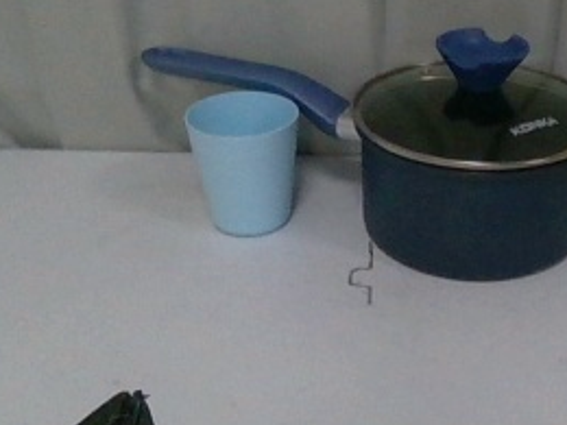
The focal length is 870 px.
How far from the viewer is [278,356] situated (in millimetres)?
513

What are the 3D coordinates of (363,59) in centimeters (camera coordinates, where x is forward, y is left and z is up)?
(65.2, -6.1, 11.4)

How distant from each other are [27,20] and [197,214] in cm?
18.8

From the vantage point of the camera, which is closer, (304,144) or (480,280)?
(480,280)

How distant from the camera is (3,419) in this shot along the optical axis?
1.601 feet

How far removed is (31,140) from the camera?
29.72 inches

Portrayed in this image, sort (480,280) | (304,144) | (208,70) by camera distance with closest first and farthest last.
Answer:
(480,280) → (208,70) → (304,144)

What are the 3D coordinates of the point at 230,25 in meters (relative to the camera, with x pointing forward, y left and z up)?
(0.646, 0.037, 0.136)

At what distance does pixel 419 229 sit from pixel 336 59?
0.17m

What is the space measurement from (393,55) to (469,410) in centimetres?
28.7

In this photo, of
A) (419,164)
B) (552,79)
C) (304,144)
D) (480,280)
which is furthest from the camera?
(304,144)

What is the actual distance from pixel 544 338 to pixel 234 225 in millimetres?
232

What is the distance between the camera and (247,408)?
478 mm

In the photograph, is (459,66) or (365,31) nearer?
(459,66)

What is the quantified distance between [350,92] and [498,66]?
0.15m

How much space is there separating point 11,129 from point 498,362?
0.46 m

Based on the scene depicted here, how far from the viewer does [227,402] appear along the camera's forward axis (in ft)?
1.58

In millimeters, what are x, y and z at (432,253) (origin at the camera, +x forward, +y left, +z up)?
(560, -98, -27)

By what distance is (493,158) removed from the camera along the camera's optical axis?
51.1 centimetres

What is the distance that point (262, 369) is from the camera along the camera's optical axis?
504 mm

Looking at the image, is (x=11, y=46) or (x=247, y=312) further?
(x=11, y=46)

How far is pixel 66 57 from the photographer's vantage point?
68.4 centimetres

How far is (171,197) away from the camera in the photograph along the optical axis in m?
0.69
